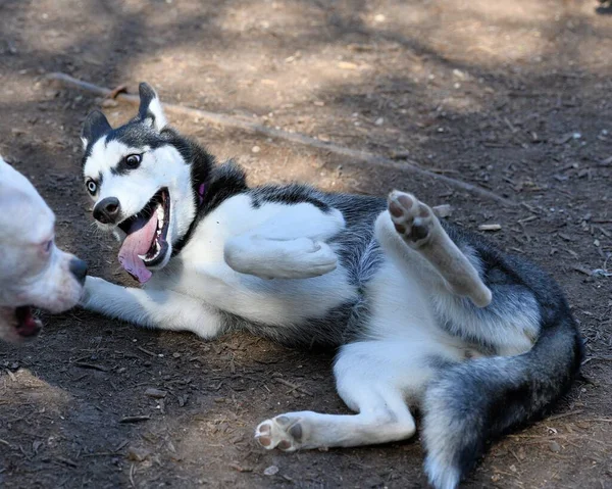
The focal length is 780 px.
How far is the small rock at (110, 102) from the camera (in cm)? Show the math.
Edges: (99, 104), (118, 104)
True size: about 15.2 cm
Apparent size = 118 - 99 = 19 px
Distance from the camera = focal length * true size / apparent size = 780 * 15.2 / 19 = 624.0 cm
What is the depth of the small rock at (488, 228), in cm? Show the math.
Edges: (478, 227), (501, 227)
True size: about 15.8 cm
Apparent size = 501 - 478 = 23 px
Distance from the camera = focal length * true size / apparent size = 780 * 15.8 / 23 = 535.8 cm
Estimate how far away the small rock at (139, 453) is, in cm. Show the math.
Edges: (126, 452), (150, 455)
True size: about 9.8 cm
Apparent size = sqrt((150 - 126)^2 + (455 - 452)^2) = 24 px
Distance from the camera = focal length * true size / apparent size = 780 * 9.8 / 24 = 318.5 cm
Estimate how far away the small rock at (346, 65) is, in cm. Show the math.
Edges: (337, 64), (358, 67)
True size: about 19.6 cm
Apparent size = sqrt((358 - 337)^2 + (67 - 64)^2) = 21 px
Distance from the camera = focal length * true size / apparent size = 780 * 19.6 / 21 = 728.0 cm
